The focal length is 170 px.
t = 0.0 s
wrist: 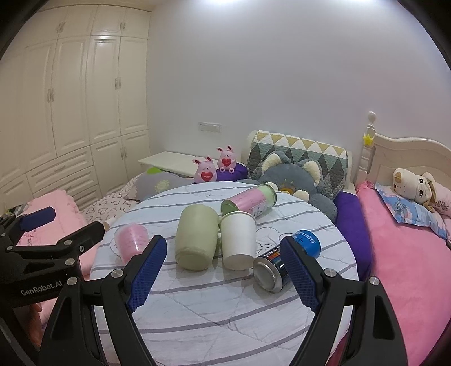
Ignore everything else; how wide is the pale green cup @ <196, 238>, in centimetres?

Best guess: 7.1 cm.

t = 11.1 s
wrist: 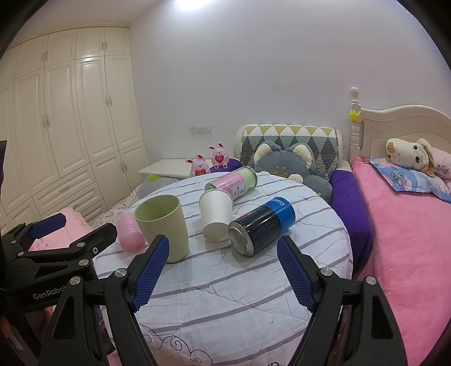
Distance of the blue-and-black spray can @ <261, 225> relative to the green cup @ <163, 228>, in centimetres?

roughly 14.1 cm

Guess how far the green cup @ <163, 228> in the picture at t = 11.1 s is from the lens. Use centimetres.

Its depth is about 23.2 cm.

